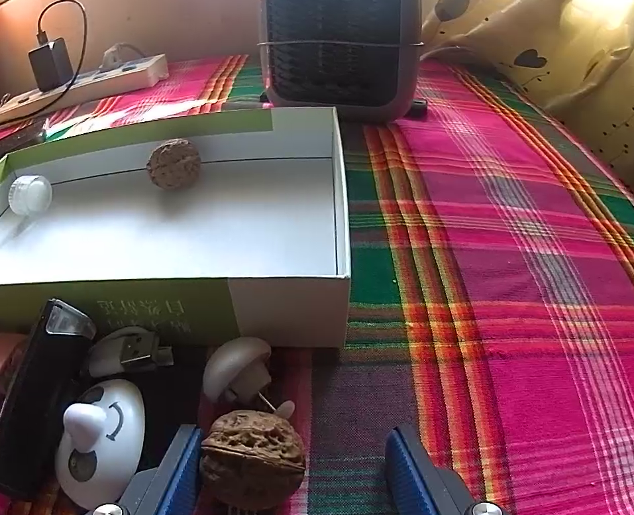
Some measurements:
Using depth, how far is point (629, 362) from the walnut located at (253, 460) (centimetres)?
16.5 cm
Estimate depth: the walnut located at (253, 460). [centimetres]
9.5 cm
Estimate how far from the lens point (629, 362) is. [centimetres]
14.0 cm
